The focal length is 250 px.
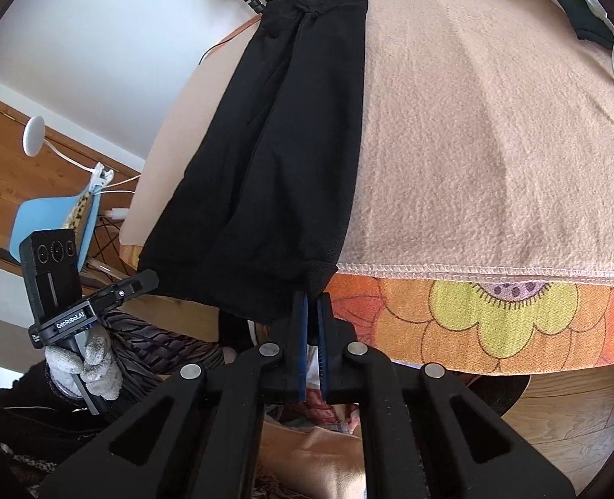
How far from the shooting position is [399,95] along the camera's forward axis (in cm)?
14.8

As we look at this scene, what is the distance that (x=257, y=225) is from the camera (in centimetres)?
16.7

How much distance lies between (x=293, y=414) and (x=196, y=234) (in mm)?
420

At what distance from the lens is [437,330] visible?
10.6cm

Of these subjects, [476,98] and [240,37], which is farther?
[240,37]

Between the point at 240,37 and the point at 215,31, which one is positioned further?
the point at 215,31

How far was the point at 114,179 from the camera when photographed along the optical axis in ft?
3.992

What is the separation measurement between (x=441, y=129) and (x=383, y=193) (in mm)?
58

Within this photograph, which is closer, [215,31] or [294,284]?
[294,284]

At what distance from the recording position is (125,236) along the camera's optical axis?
424 millimetres

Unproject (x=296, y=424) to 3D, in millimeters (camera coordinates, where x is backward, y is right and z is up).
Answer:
(-404, -21, -345)

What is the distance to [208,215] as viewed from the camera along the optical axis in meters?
0.205

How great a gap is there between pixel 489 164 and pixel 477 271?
6.0 cm

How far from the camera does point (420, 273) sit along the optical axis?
11.7 centimetres

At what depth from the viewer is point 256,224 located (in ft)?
0.550

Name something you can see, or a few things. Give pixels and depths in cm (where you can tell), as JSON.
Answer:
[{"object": "orange floral cloth", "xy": [488, 321], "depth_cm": 9.3}, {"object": "blue chair", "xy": [49, 219]}, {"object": "cuffs", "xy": [317, 276], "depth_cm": 13.7}]

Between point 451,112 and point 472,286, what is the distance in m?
0.108

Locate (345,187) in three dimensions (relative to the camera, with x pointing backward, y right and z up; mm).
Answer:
(-148, 23, 37)
